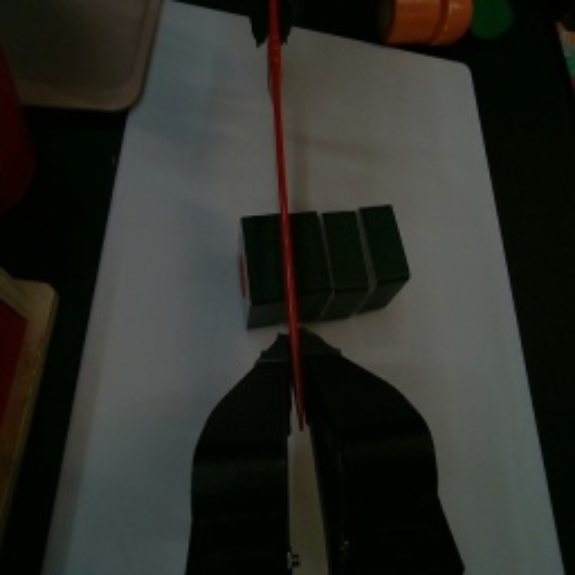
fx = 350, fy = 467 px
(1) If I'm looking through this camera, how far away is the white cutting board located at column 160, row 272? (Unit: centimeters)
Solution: 19.4 centimeters
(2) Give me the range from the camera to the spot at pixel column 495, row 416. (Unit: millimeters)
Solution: 198 millimeters
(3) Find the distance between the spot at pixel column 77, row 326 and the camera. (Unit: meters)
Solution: 0.180 meters
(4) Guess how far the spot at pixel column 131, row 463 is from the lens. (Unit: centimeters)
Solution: 16.5 centimeters
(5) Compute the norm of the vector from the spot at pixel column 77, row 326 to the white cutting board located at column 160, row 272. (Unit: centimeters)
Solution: 4.7 centimeters
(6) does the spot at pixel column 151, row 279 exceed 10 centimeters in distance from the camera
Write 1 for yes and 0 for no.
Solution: 1
